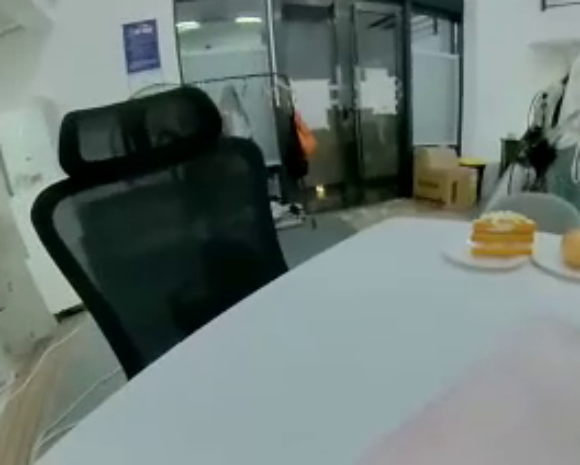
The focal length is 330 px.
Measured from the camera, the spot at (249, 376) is 333 millimetres away.
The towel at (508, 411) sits 206 millimetres from the camera.
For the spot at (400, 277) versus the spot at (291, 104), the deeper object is the spot at (291, 104).
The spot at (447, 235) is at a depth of 639 millimetres.
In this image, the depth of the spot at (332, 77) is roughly 3853 millimetres.
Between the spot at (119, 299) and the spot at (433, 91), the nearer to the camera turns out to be the spot at (119, 299).
